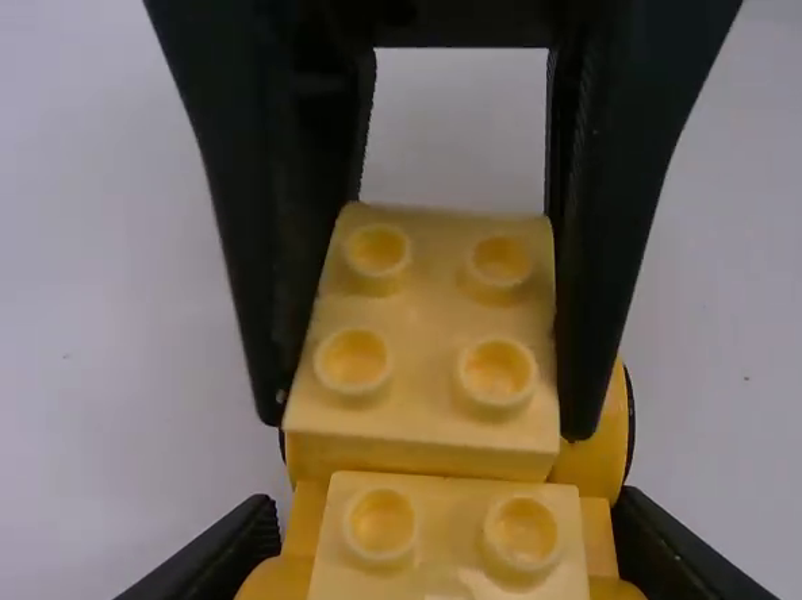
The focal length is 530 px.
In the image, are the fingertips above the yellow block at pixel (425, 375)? no
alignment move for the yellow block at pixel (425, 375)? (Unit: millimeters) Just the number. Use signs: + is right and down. -2, -39
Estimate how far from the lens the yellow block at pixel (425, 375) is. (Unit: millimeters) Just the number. 66
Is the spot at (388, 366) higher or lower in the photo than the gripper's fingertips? higher
